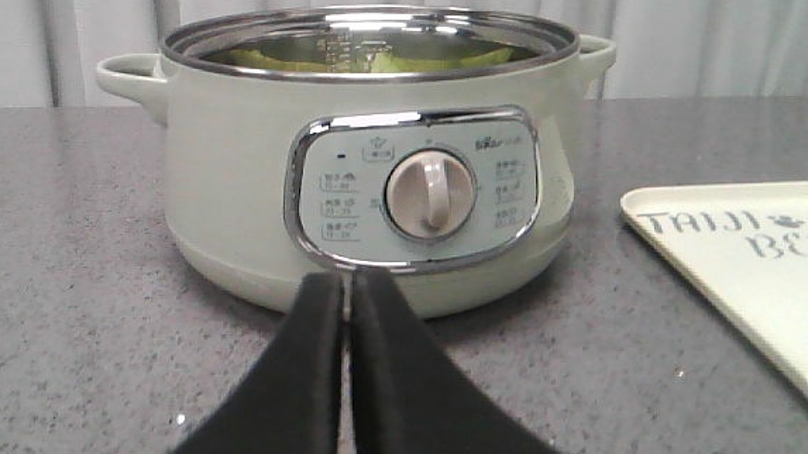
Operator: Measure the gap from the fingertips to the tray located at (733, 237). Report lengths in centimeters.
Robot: 40.4
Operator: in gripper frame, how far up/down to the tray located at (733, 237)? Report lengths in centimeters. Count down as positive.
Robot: 14.5
